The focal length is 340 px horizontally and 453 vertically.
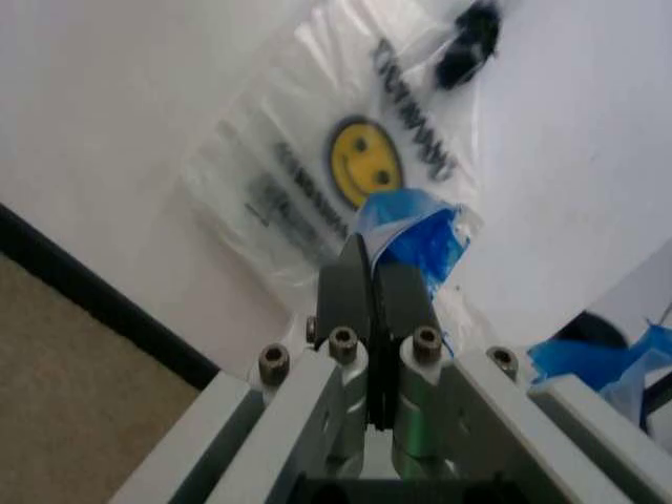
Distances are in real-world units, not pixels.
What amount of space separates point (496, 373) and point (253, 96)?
0.378 m

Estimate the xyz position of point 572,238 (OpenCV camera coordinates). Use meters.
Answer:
(0.428, -0.023, 0.606)

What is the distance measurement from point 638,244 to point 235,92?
73.9 centimetres

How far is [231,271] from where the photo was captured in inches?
20.46

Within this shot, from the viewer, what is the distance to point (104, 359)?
48.9 centimetres

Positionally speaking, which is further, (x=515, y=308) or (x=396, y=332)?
(x=515, y=308)

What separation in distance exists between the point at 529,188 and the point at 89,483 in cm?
68.5

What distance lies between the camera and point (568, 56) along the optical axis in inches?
18.56

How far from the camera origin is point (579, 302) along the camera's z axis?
67.3 centimetres

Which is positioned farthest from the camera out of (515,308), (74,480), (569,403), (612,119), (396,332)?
(515,308)

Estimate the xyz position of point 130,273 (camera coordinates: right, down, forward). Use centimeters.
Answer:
(-29.6, 1.9, 49.6)

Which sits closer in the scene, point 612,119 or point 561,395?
point 561,395

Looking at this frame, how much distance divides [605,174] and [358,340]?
0.657 m

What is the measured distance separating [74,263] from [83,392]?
134 millimetres

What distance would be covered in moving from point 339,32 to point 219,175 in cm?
19.0

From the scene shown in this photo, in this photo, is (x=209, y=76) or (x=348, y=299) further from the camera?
(x=209, y=76)

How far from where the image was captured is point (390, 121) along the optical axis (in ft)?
1.465

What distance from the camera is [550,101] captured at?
49.5cm

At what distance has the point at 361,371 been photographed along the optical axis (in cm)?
8.6

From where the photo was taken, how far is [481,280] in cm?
60.8

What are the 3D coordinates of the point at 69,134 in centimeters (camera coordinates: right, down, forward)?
(-32.2, -11.1, 41.4)

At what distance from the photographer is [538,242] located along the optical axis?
595 millimetres

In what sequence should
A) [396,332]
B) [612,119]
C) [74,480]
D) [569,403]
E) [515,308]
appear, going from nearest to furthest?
1. [569,403]
2. [396,332]
3. [74,480]
4. [612,119]
5. [515,308]
